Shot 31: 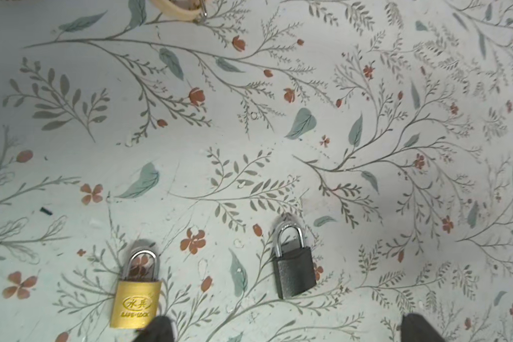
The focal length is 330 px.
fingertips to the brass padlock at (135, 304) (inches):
5.5
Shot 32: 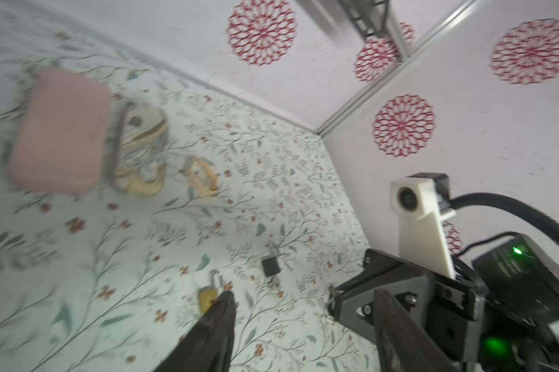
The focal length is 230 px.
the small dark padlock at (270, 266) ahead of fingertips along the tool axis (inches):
9.3
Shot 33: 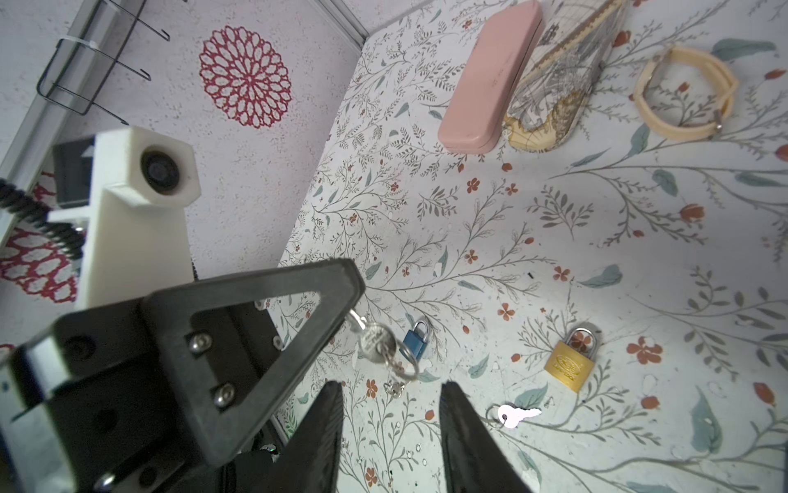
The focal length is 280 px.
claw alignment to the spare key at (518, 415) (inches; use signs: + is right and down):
4.0, 5.0
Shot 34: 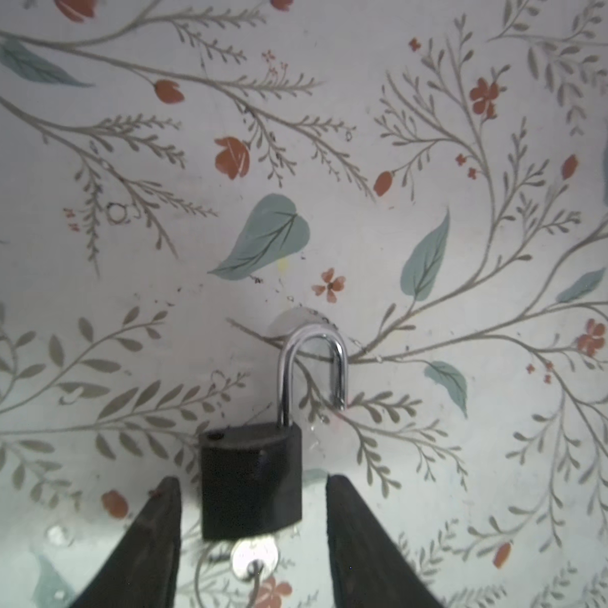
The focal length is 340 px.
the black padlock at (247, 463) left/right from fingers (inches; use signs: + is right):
-0.1
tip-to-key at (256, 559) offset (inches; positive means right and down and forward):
0.0, 1.4, 0.2
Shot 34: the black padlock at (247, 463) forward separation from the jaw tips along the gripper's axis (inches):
0.3
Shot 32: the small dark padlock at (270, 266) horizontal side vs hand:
left
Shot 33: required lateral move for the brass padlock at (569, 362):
right
